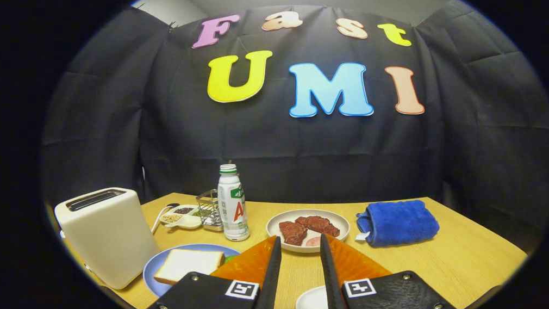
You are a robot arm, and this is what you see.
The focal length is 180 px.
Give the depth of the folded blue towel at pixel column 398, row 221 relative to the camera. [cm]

29.4 centimeters

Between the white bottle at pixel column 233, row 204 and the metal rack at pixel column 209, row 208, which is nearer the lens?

the white bottle

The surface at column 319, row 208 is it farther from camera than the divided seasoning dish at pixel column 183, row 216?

yes

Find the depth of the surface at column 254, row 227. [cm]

45.5 centimeters

